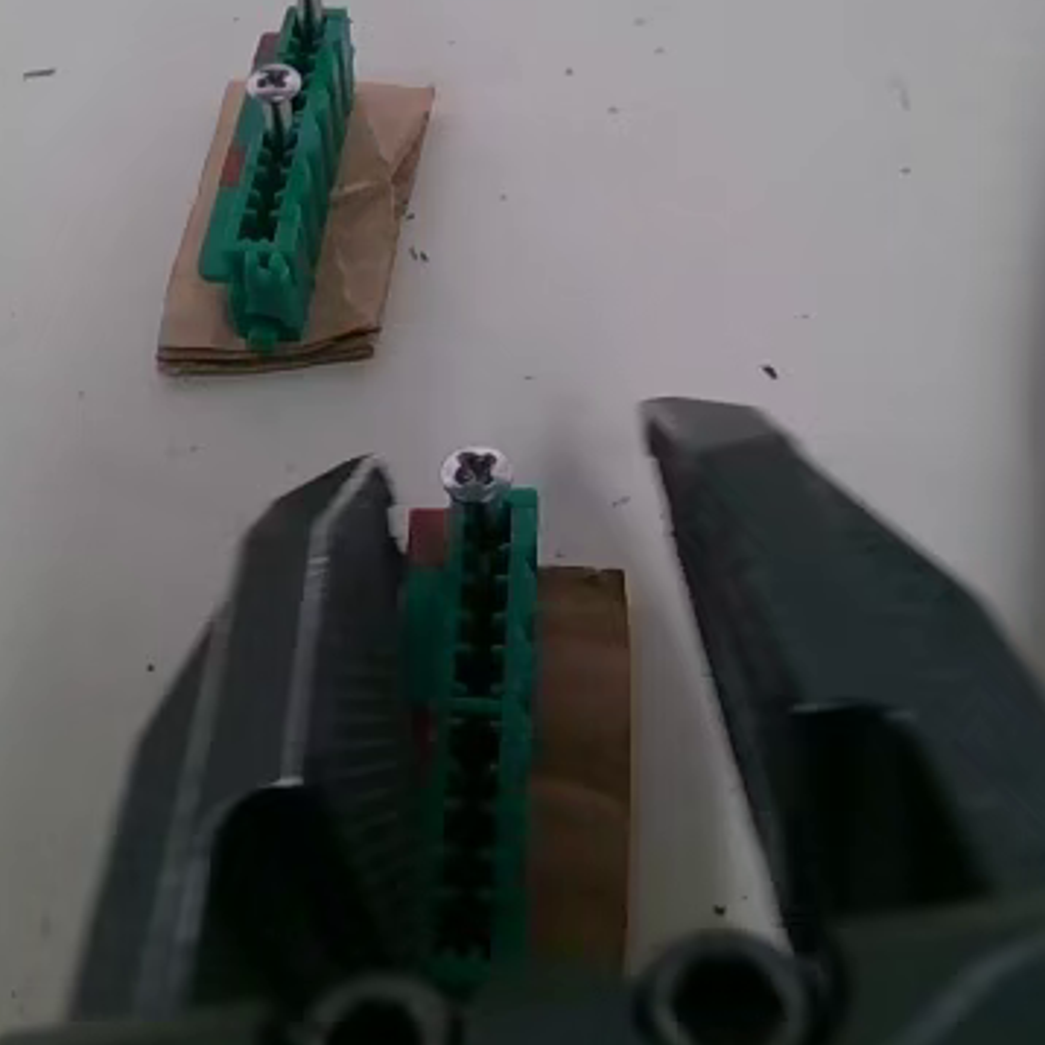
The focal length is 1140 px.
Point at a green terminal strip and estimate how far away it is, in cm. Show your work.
Pixel: (264, 237)
Opposite edges: (225, 163), (331, 186)
Size in pixels = sqrt((331 - 225)^2 + (186 - 163)^2) = 108 px
Actual size ≈ 1.2 cm
Distance = focal length * actual size / size in pixels = 1140 * 1.2 / 108 = 12.7 cm
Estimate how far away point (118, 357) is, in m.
0.12
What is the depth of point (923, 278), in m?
0.13
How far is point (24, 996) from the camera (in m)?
0.09
